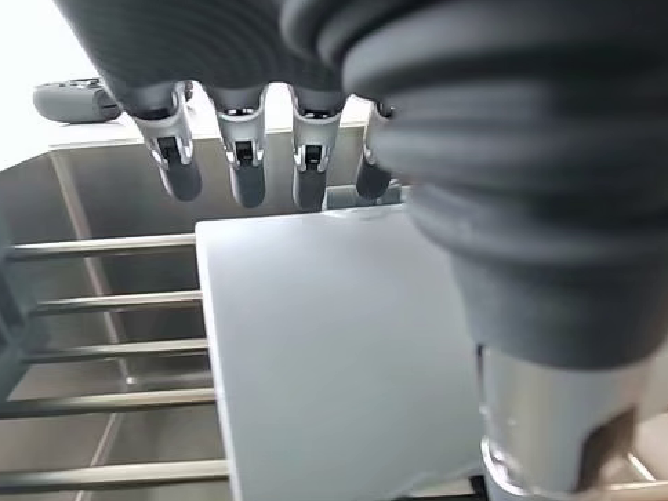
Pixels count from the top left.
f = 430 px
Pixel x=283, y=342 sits 12 centimetres from the camera.
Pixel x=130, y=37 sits 8 centimetres from the camera.
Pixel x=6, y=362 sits 25 centimetres from the camera.
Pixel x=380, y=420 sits 11 centimetres from the camera.
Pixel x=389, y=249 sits 14 centimetres from the camera.
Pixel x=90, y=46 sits 8 centimetres from the camera.
